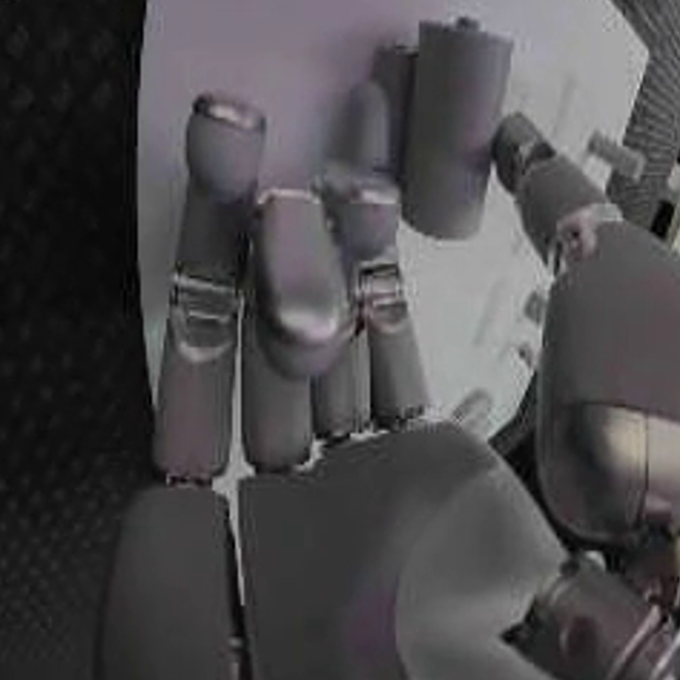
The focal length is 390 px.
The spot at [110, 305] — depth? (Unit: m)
0.129
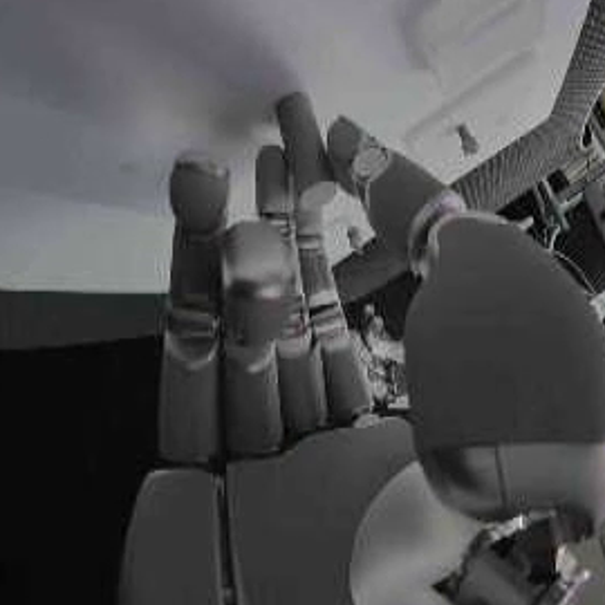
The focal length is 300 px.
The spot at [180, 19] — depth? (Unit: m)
0.081
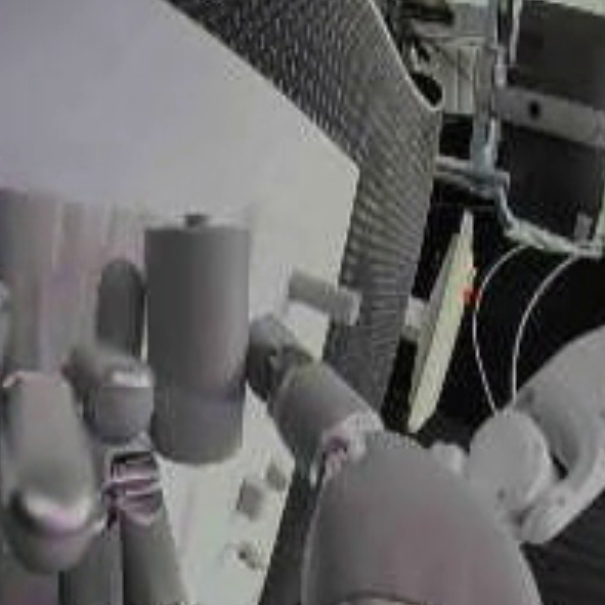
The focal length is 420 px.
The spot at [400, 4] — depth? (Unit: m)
1.161
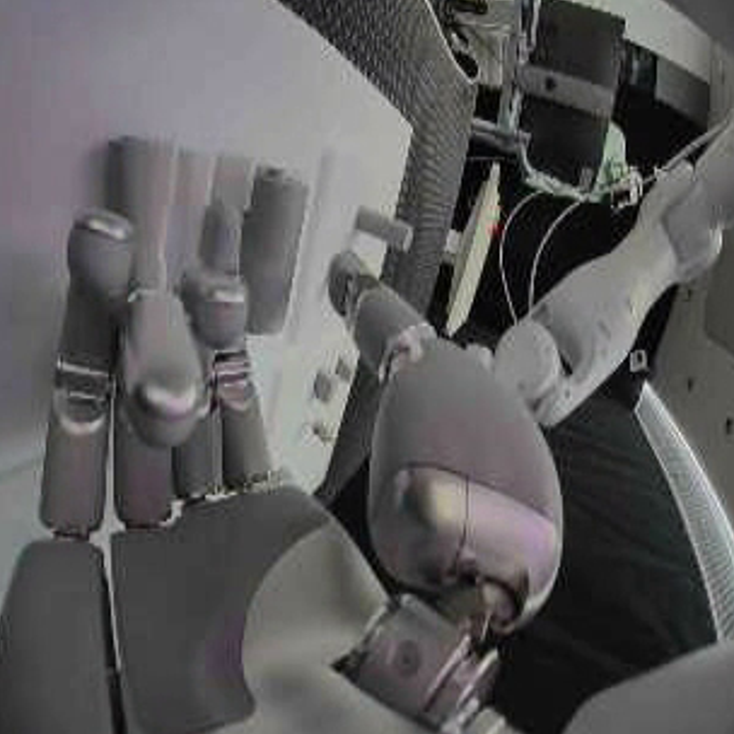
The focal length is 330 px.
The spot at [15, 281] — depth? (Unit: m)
0.057
